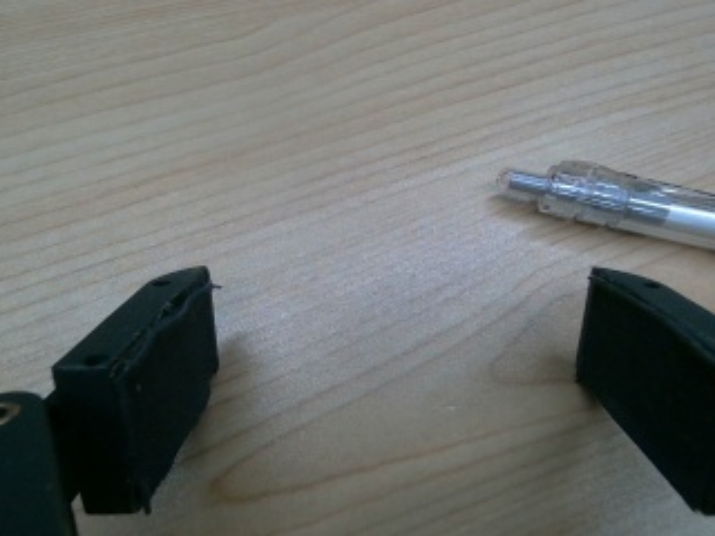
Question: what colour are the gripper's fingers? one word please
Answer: black

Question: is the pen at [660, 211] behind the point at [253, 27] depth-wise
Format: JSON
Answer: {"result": false}

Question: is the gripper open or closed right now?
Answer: the gripper is open, with a wide gap between its fingers.

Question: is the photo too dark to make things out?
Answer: no, it's lit well enough to see things clearly.

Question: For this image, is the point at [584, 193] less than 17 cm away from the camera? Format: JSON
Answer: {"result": true}

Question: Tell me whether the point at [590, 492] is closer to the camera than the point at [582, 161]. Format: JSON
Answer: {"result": true}

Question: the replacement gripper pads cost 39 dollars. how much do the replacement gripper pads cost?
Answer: the replacement gripper pads cost 39 dollars.

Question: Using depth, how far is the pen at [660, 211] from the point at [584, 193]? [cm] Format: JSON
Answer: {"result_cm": 1.8}

